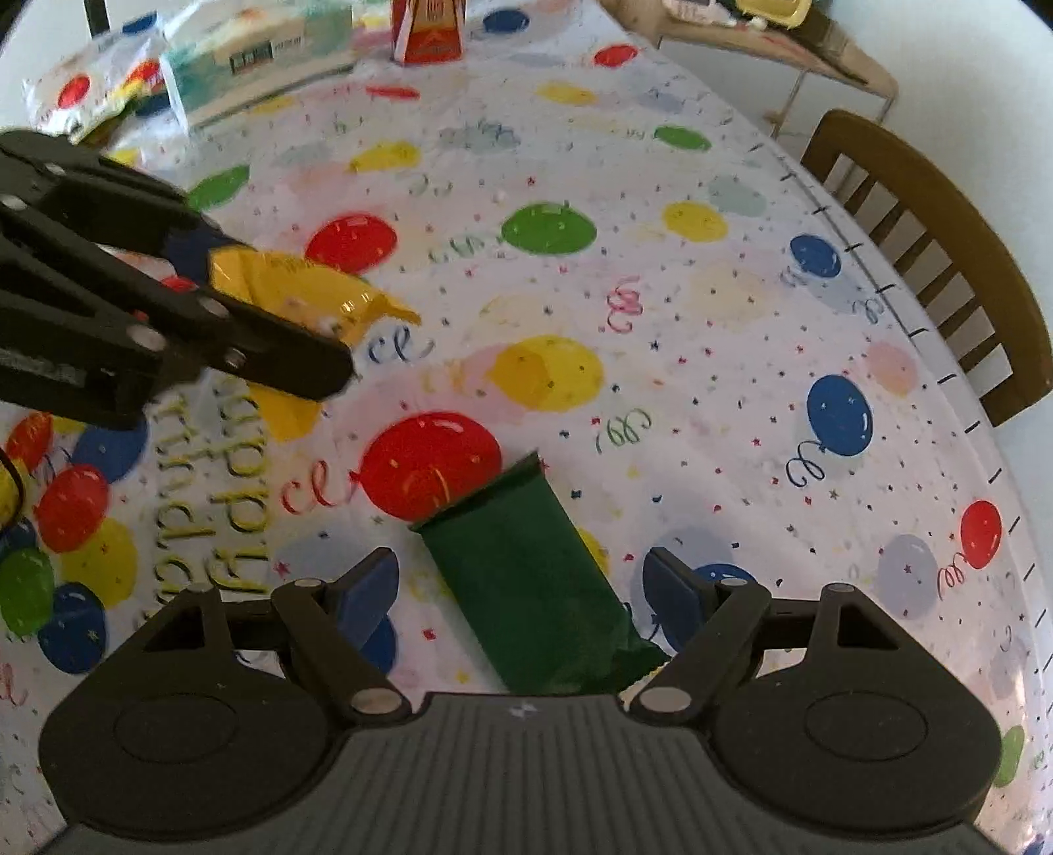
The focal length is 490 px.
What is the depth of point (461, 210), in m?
0.240
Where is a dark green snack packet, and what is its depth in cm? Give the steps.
Location: (533, 585)
Edges: (473, 631), (593, 555)
Span in the image = √((593 − 473)² + (631 − 555)²) = 142 px
Actual span ≈ 4.7 cm
Depth = focal length × actual span / span in the image = 490 × 4.7 / 142 = 16.2 cm
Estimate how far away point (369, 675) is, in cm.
6.1
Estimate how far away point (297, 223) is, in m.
0.226
